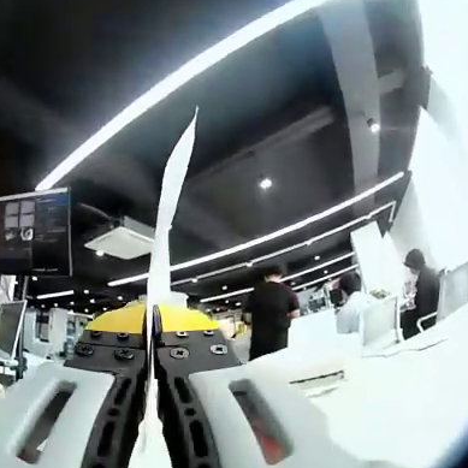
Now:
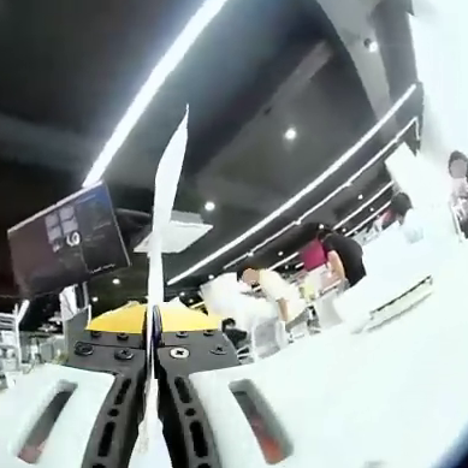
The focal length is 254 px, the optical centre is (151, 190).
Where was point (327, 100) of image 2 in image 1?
[313, 162]
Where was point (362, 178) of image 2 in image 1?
[323, 242]
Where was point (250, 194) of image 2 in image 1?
[211, 225]
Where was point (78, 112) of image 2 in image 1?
[71, 100]
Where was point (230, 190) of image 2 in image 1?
[193, 216]
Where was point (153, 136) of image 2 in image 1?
[134, 145]
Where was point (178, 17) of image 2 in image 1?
[197, 41]
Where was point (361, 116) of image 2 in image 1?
[342, 186]
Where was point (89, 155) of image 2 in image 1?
[69, 144]
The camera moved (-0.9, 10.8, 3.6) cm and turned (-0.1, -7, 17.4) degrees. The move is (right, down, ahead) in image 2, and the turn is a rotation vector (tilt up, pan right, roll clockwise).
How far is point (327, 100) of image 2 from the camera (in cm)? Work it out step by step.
In image 1: (313, 162)
Lens distortion: too large to triangulate
Depth by eye ~ 257.8 cm
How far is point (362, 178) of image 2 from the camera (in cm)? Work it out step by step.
In image 1: (323, 242)
Lens distortion: too large to triangulate
Depth by eye ~ 420.7 cm
